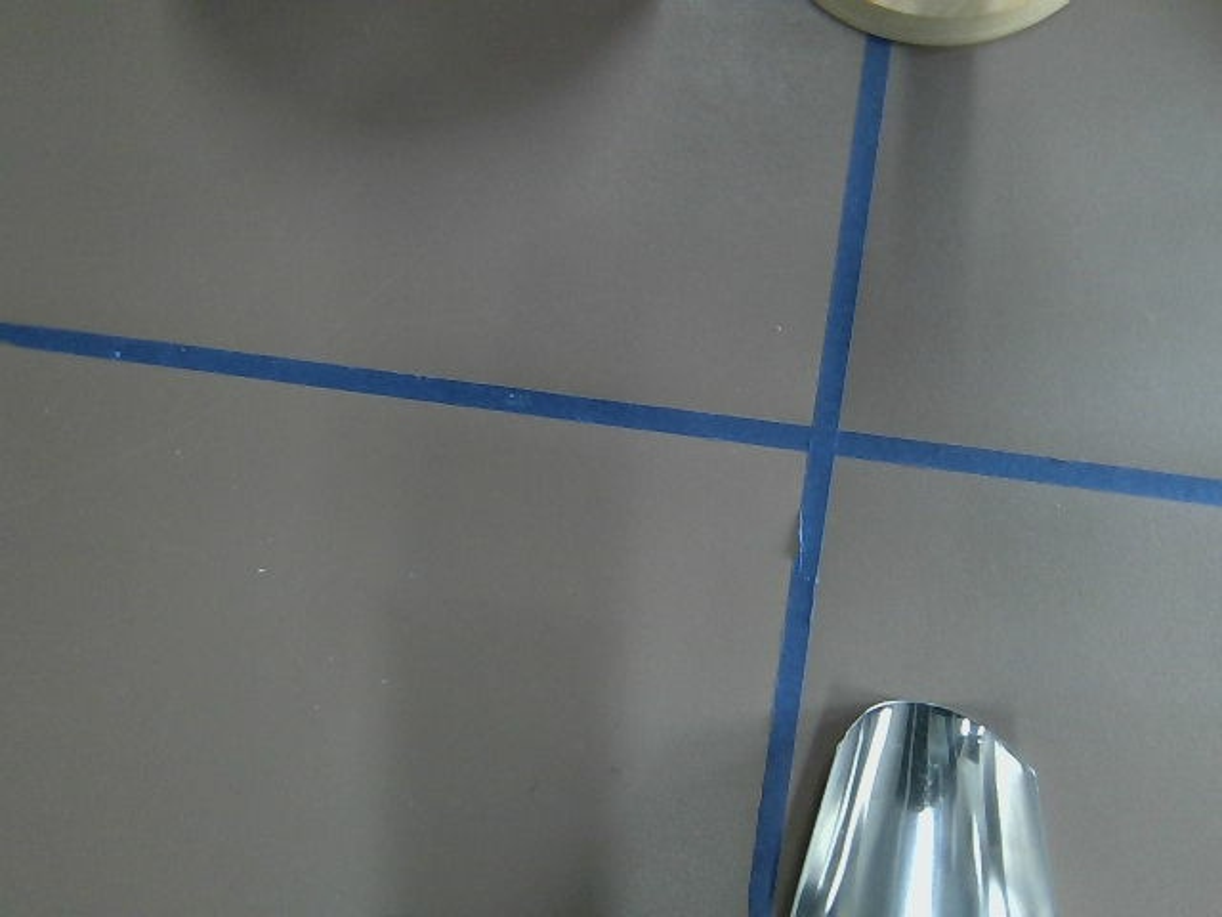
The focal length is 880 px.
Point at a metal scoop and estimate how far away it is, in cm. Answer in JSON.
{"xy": [917, 812], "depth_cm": 32.5}
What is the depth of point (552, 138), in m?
0.351
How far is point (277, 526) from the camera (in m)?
0.356
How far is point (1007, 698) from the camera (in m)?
0.336
